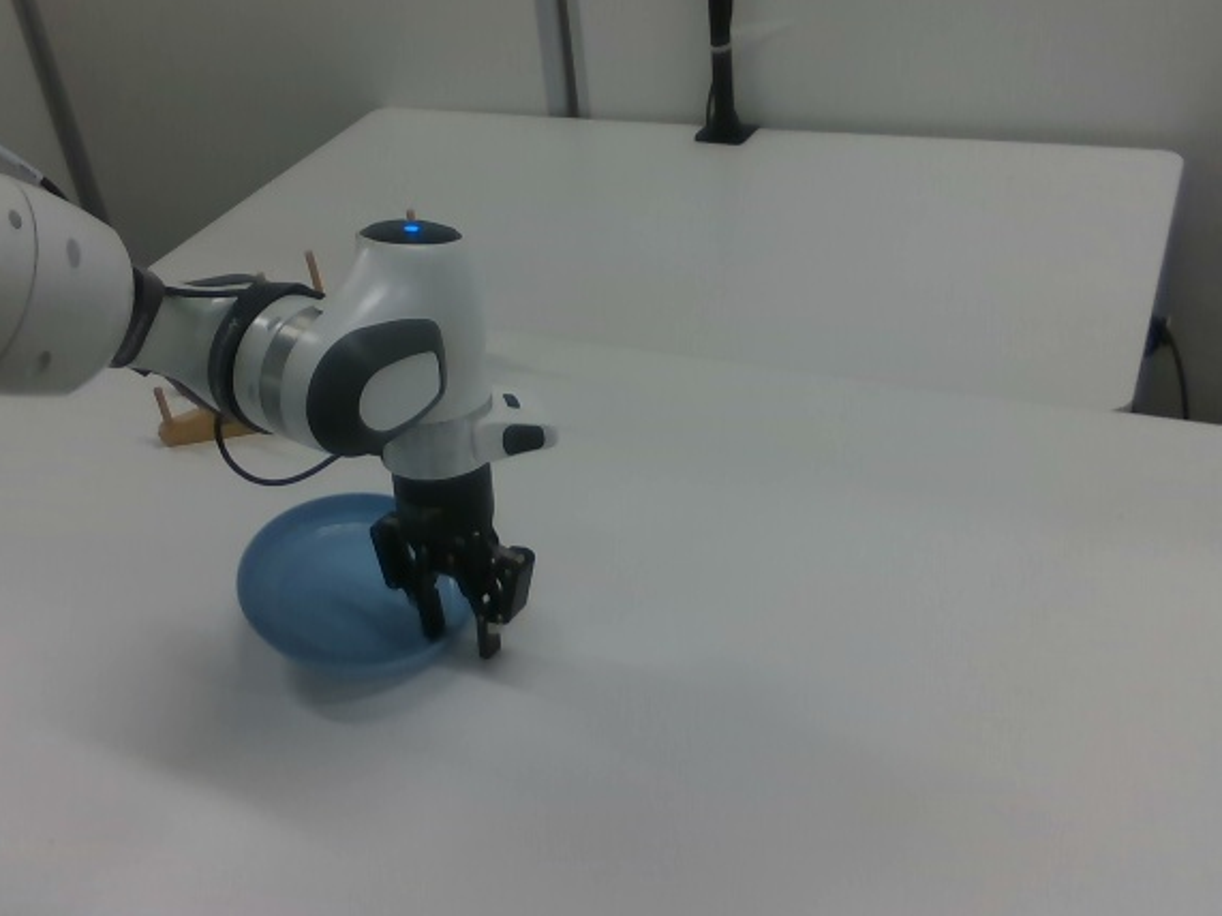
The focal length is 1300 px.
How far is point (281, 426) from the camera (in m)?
0.835
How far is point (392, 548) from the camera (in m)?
1.029
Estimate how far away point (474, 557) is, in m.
0.976
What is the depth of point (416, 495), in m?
0.941
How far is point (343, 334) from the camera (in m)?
0.812
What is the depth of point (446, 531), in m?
0.951
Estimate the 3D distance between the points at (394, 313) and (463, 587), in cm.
25.0
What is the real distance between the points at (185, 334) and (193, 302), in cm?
2.2
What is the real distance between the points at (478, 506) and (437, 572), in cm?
8.1
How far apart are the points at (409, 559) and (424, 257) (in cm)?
29.6
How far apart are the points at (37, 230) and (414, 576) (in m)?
0.469
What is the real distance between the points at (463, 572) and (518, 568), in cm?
4.6
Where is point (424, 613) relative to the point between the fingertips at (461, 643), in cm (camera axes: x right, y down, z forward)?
-2.9, -2.5, -0.8
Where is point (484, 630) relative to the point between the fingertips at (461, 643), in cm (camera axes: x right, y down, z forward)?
2.0, -1.7, -3.8
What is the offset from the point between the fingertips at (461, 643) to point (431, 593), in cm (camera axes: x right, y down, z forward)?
-2.4, -4.0, -0.3
